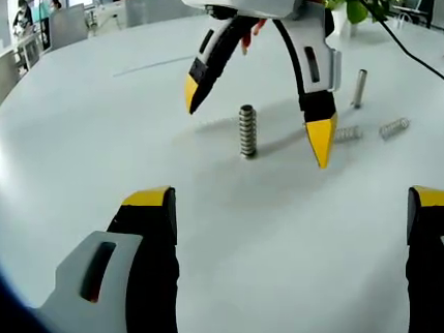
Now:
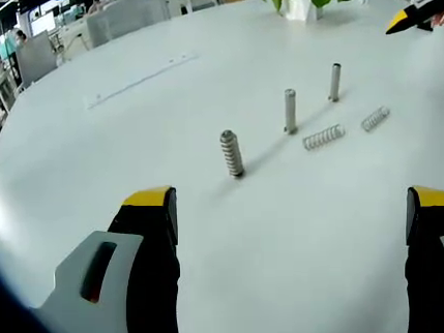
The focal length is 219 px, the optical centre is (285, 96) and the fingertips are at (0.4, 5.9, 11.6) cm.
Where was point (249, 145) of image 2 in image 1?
[266, 131]
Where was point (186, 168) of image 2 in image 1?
[199, 141]
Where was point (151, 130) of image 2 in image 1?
[171, 104]
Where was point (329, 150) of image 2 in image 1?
[345, 150]
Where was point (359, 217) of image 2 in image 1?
[365, 216]
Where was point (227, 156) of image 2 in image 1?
[242, 131]
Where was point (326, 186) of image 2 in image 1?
[336, 181]
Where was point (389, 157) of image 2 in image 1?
[403, 167]
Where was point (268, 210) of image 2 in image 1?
[273, 193]
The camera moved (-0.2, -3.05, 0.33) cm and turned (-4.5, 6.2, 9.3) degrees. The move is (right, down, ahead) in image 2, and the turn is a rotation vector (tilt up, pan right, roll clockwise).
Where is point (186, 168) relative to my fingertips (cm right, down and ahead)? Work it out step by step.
Same point in image 1: (199, 141)
Lens distortion: too large to triangulate
Depth by eye ≈ 21.9 cm
Right of the camera ≈ -11.1 cm
Down from the camera ≈ 8.1 cm
From the fingertips = (right, down, depth) − fingertips = (-11.1, 8.1, 21.9) − (0.4, 5.9, 11.6) = (-11.5, 2.2, 10.3) cm
Would closing now pinch that exact spot? no
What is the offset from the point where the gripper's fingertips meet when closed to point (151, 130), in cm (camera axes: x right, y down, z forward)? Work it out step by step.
Same point in image 1: (171, 104)
Lens distortion: too large to triangulate
Depth by eye ≈ 26.9 cm
Right of the camera ≈ -19.3 cm
Down from the camera ≈ 5.0 cm
From the fingertips = (right, down, depth) − fingertips = (-19.3, 5.0, 26.9) − (0.4, 5.9, 11.6) = (-19.7, -0.9, 15.3) cm
Would closing now pinch that exact spot? no
